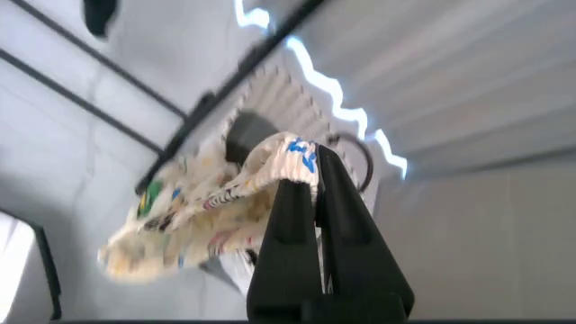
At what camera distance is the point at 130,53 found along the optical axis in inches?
35.18

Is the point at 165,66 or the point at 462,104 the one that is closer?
the point at 165,66

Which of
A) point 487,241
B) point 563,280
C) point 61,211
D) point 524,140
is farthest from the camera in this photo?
point 524,140

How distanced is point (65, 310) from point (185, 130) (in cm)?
52.4

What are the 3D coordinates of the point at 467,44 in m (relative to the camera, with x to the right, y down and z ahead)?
(0.640, -0.417, 1.015)

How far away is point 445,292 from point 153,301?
3.210 feet

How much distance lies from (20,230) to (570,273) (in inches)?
53.71

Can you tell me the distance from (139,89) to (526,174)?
139.9 centimetres

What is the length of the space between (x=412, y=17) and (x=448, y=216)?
2.582 feet

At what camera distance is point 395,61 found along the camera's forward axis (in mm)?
1172

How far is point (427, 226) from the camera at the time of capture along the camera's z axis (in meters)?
1.227

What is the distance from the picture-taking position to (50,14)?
2.584ft

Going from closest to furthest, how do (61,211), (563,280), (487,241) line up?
1. (61,211)
2. (563,280)
3. (487,241)

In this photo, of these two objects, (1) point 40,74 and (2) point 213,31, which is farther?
(2) point 213,31

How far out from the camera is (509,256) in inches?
38.60

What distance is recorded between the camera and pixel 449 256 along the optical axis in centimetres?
110.1

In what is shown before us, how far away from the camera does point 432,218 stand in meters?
1.234

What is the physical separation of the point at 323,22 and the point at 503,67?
68.6cm

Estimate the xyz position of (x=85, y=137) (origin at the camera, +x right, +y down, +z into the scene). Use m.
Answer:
(-0.543, -0.068, 0.773)

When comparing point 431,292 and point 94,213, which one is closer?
point 94,213

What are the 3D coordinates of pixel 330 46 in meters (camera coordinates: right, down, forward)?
(0.189, -0.495, 1.237)

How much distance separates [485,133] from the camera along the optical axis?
1301 millimetres

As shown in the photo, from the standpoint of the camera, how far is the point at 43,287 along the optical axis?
0.473 metres
